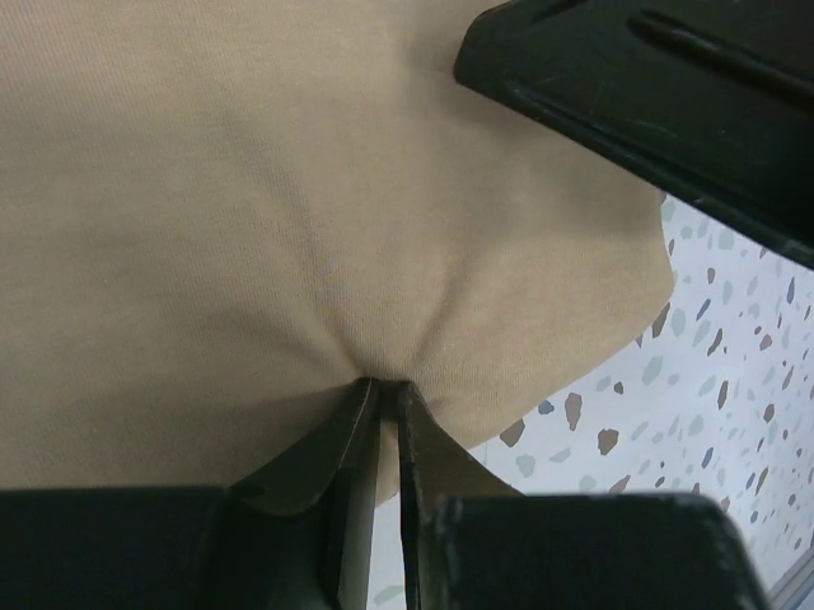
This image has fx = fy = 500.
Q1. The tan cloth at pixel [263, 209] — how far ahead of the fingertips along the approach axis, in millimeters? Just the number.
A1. 13

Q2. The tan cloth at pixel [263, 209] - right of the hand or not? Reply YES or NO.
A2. NO.

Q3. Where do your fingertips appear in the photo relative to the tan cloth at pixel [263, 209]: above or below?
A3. Below.

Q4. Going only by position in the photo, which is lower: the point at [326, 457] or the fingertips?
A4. The point at [326, 457].

